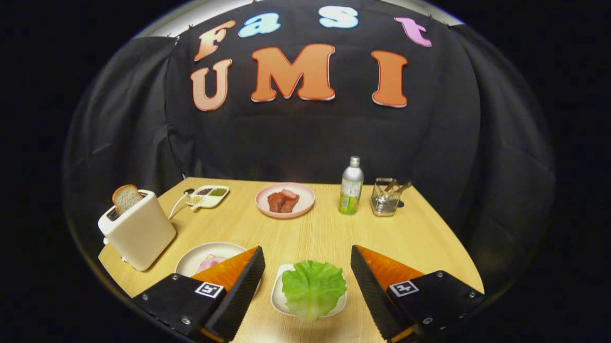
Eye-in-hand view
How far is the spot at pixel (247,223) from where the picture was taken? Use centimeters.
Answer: 46.4 cm
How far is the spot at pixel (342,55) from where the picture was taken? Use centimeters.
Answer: 55.0 cm
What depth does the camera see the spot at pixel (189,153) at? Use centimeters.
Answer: 94.3 cm
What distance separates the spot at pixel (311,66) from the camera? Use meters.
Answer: 0.591 m
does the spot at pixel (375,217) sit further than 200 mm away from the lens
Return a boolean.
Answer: true
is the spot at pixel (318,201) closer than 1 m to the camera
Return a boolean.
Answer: true
